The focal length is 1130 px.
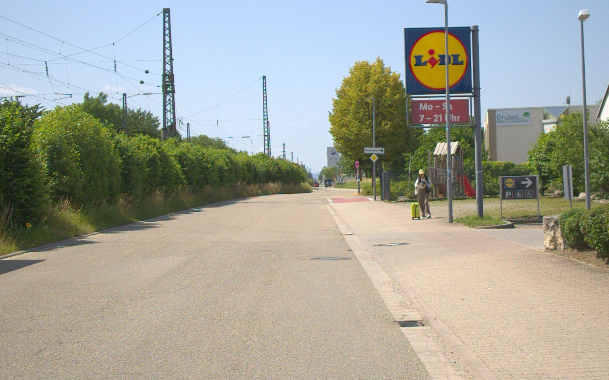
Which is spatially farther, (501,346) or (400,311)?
(400,311)

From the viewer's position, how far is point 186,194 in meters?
57.5

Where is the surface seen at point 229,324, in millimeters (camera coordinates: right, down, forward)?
(-820, 1471, 12392)

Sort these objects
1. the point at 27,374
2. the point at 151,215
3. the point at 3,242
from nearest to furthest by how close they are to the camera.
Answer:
the point at 27,374, the point at 3,242, the point at 151,215

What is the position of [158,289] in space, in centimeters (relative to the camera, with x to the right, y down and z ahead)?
(-211, 143, 1632)

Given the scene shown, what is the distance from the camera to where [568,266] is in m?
17.9

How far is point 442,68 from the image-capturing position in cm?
3291

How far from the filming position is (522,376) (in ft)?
28.7

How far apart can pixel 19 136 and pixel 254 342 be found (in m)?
16.7

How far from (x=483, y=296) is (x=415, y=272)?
424cm

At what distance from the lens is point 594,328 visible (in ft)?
36.5

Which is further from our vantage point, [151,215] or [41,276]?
[151,215]

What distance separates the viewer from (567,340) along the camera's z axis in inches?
414

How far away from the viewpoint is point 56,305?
1430 centimetres

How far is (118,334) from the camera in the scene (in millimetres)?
11527

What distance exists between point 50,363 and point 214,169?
59.5m

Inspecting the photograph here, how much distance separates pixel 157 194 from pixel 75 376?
4123cm

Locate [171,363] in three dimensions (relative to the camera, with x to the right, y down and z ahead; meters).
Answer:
(-1.14, 1.48, 9.70)

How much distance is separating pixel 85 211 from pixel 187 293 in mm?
17382

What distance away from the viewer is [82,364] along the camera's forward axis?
9.74m

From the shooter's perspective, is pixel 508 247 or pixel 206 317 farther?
pixel 508 247

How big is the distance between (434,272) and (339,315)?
5.47 metres

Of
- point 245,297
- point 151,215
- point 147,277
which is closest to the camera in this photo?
point 245,297
